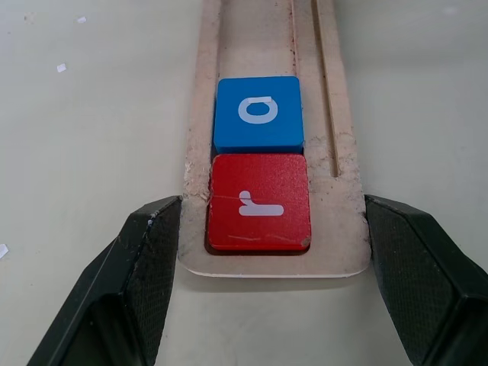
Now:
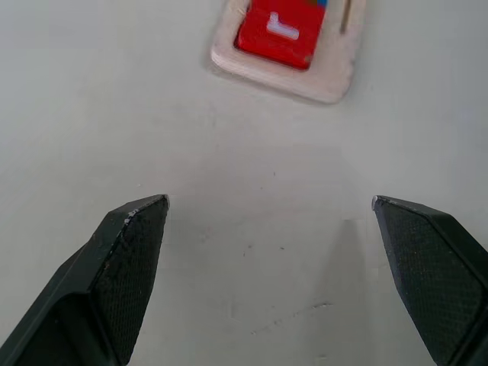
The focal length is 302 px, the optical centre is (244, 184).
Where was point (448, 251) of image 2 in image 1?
on the gripper
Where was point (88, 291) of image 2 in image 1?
on the gripper
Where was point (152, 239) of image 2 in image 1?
on the gripper
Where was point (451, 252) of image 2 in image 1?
on the gripper
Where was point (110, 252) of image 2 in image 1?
on the gripper
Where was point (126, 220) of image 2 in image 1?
on the gripper
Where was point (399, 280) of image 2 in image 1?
on the gripper
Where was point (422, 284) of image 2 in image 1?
on the gripper
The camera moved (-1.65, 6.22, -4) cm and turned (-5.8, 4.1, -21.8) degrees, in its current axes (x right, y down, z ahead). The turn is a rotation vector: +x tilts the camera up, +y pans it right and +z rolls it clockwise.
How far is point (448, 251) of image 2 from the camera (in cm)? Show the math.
In image 1: it moves with the camera, so can't triangulate
Depth by eye: about 6.6 cm
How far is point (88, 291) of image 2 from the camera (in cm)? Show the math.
In image 1: it moves with the camera, so can't triangulate
Depth by eye: about 5.6 cm
